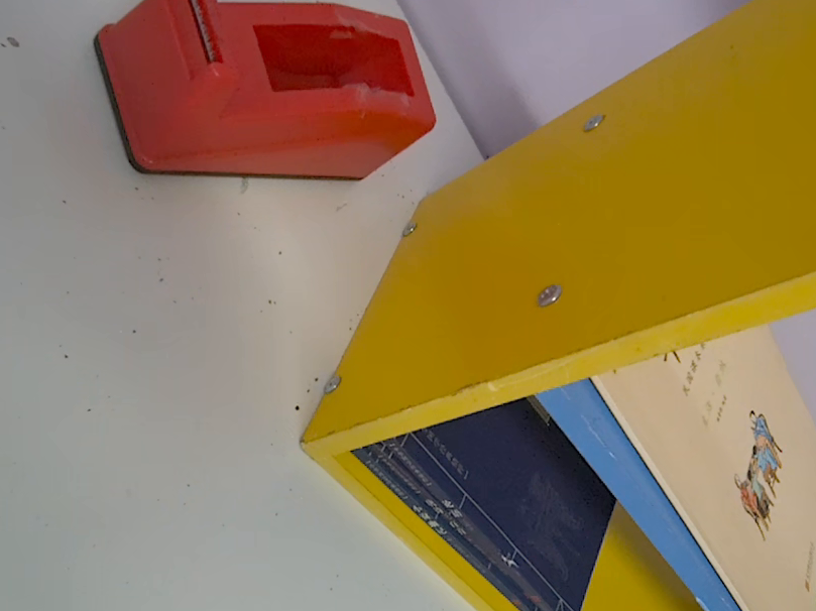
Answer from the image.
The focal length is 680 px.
After turning the image 90 degrees clockwise, is the book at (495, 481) above or below the red tape dispenser?

below

If the arm was aimed at the red tape dispenser but stopped at the book, on which side of its target did it miss, right or left?

right

